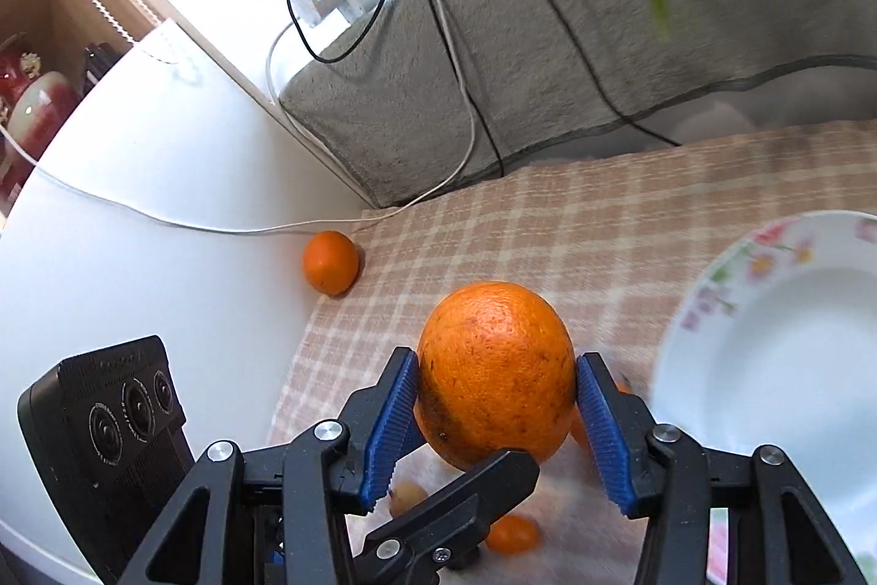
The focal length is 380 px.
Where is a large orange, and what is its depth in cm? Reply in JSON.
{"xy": [495, 351], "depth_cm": 10.6}
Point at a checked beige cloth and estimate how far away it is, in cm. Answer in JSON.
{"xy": [611, 240], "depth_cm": 24.4}
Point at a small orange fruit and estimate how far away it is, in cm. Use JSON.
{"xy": [331, 262], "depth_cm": 37.7}
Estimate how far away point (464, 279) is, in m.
0.30
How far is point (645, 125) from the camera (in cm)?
26.9
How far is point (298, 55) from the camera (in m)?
0.38
